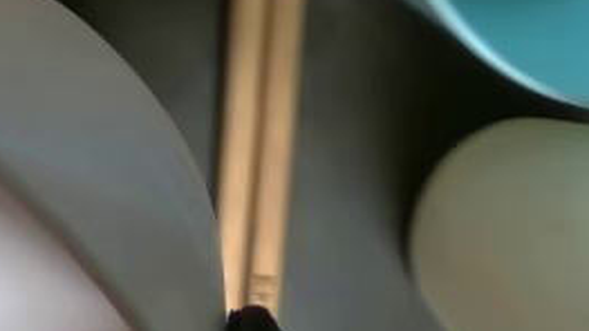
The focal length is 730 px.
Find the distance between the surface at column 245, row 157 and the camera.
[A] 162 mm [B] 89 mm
A
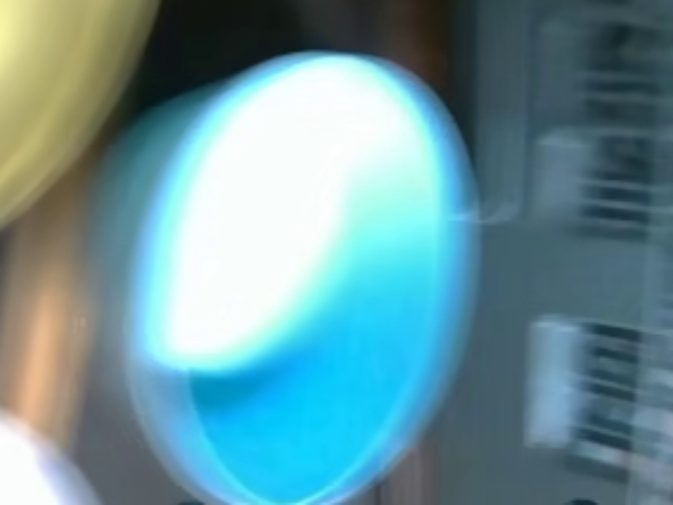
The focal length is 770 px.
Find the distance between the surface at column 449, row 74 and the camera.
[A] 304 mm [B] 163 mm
A
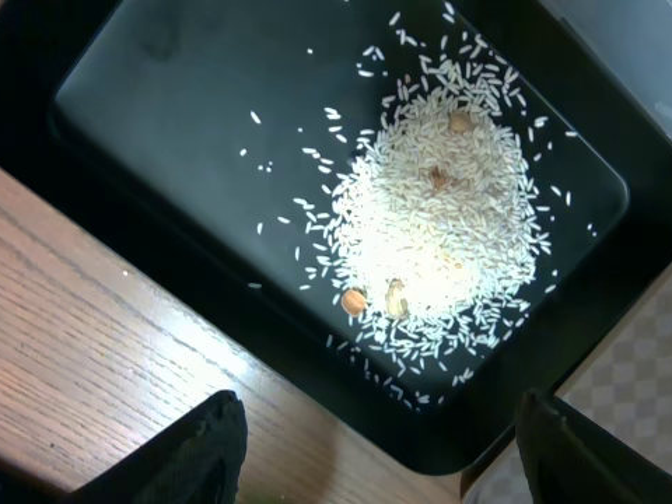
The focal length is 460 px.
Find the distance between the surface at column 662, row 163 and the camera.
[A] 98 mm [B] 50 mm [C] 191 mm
C
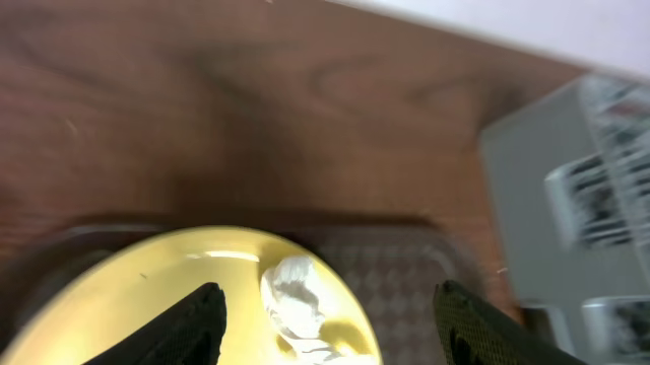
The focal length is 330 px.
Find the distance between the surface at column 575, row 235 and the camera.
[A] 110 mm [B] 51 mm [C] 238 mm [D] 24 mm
C
